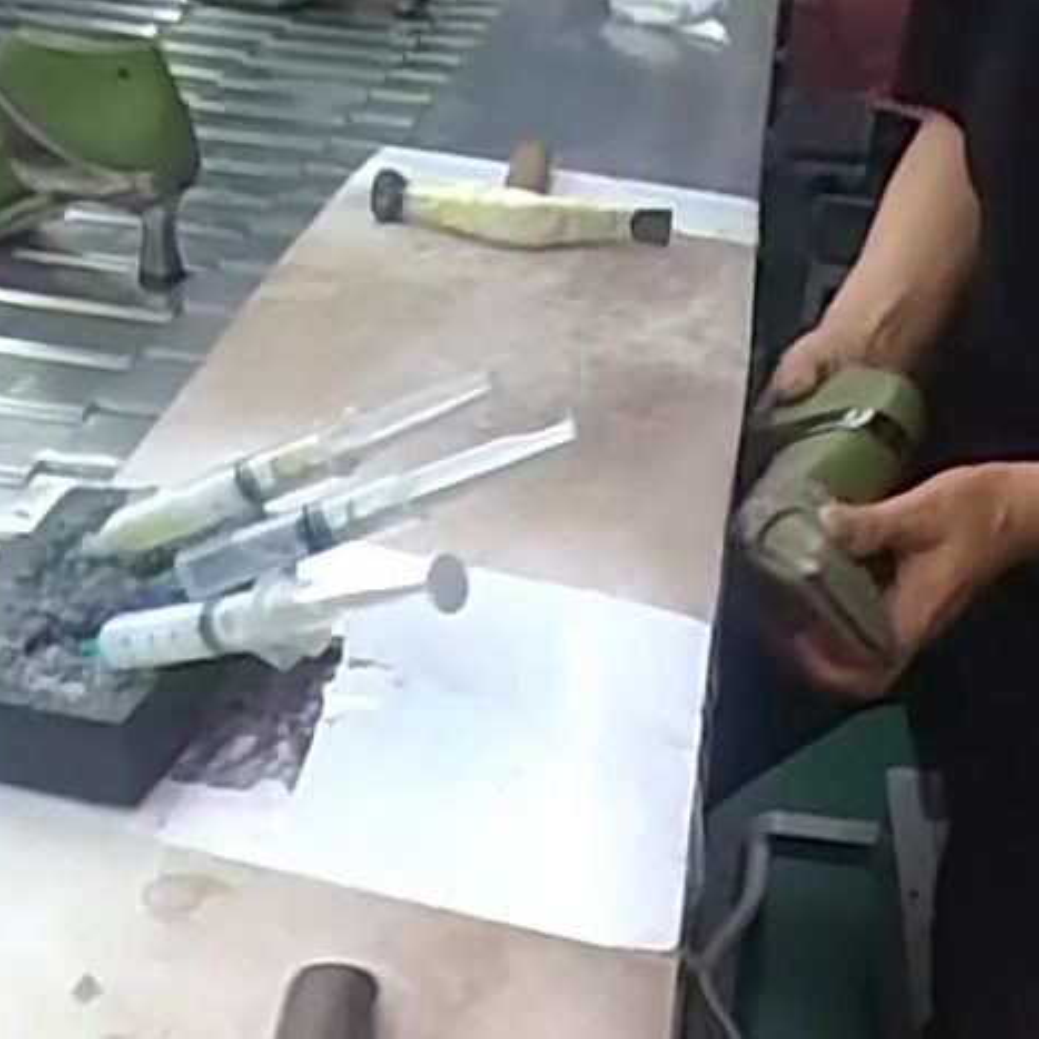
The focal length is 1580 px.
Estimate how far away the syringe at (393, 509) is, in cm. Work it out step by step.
Endpoints: (157, 585), (577, 429)
Actual span ≈ 14.3 cm
Span in the image = √((577 - 157)² + (585 - 429)²) = 448 px
Depth = focal length · actual span / span in the image = 1580 · 14.3 / 448 = 50.4 cm
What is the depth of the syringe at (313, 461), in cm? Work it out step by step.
Endpoints: (83, 550), (493, 383)
Actual span ≈ 14.7 cm
Span in the image = √((493 - 83)² + (550 - 383)²) = 443 px
Depth = focal length · actual span / span in the image = 1580 · 14.7 / 443 = 52.4 cm
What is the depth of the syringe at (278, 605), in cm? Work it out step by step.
Endpoints: (103, 665), (468, 575)
Actual span ≈ 10.6 cm
Span in the image = √((468 - 103)² + (665 - 575)²) = 376 px
Depth = focal length · actual span / span in the image = 1580 · 10.6 / 376 = 44.5 cm
